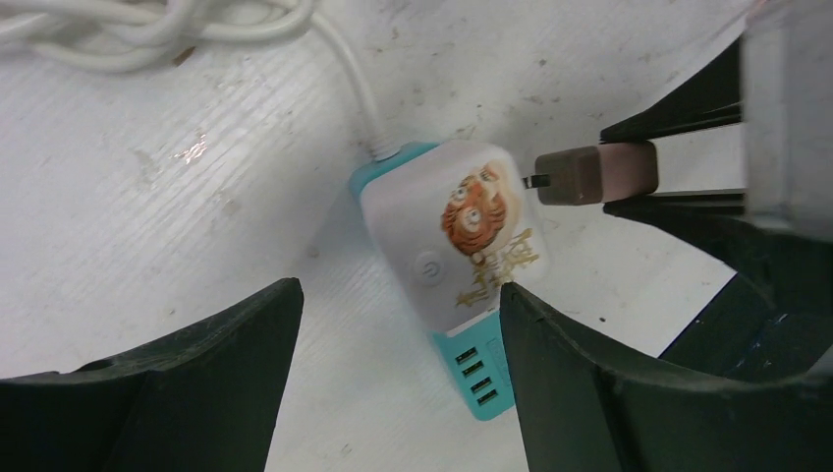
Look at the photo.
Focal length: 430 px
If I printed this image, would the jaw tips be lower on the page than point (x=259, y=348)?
no
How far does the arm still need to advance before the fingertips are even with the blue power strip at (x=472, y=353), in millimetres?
19 mm
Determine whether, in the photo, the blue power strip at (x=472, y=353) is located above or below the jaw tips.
below
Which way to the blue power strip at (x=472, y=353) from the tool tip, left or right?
right
